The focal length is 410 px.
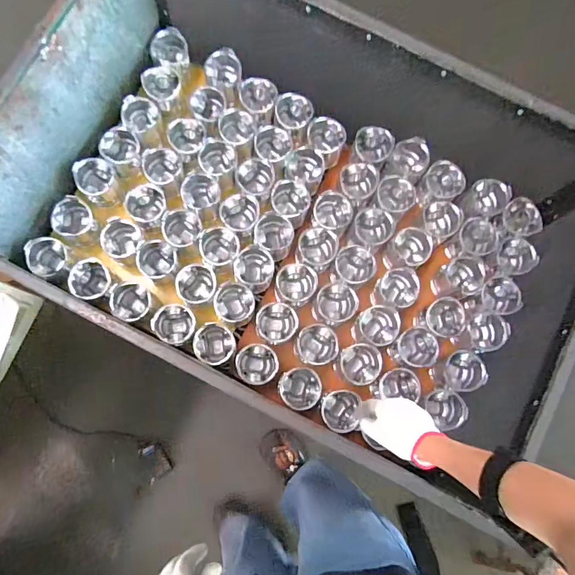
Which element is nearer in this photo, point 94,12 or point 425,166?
point 94,12

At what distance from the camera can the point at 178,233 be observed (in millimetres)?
961

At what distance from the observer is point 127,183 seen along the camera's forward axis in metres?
1.007

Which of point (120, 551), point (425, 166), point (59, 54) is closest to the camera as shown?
point (59, 54)

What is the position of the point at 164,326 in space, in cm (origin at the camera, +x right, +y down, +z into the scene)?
(-28.1, 9.2, 90.3)

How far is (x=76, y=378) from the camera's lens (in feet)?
4.074

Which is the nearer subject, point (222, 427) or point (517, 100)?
point (517, 100)

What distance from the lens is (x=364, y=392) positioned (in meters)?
0.951

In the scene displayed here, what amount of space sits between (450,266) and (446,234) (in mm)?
90

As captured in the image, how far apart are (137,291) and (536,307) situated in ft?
2.808

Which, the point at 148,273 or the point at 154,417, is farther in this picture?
the point at 154,417

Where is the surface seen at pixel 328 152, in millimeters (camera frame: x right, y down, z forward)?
(94, -318, 1029)

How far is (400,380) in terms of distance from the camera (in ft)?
3.000

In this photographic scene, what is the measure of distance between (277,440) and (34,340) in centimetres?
82.5

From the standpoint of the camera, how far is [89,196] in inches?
36.40

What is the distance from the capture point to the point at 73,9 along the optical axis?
78.3 cm

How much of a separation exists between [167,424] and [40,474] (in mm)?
428

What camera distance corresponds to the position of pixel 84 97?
90.0 centimetres

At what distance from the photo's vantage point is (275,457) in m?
1.177

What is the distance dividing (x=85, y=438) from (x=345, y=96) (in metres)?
1.208

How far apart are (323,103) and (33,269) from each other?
0.750 metres

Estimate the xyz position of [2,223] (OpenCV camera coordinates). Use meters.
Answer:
(-0.584, -0.128, 0.812)

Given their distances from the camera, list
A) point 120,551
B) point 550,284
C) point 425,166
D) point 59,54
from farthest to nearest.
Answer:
point 120,551 > point 425,166 > point 550,284 > point 59,54
